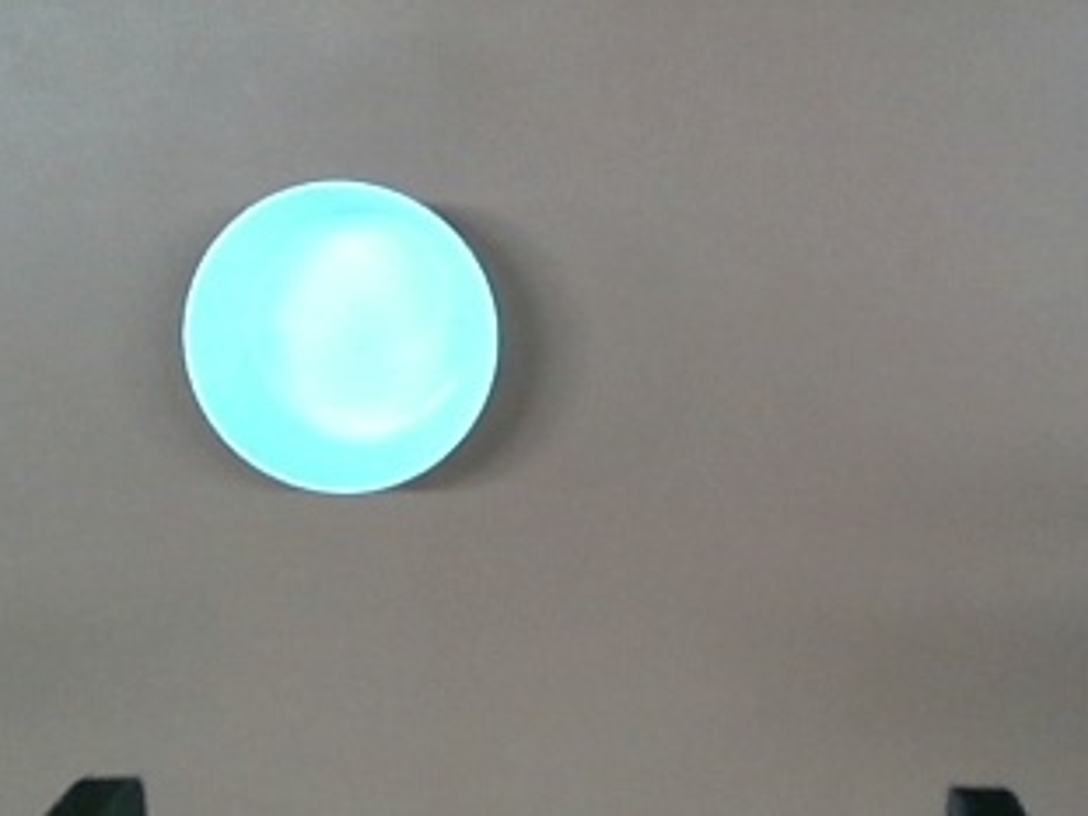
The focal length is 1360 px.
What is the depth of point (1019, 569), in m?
0.571
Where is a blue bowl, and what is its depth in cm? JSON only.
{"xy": [341, 341], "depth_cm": 54.9}
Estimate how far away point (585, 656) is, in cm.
57.3
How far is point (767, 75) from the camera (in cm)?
55.3
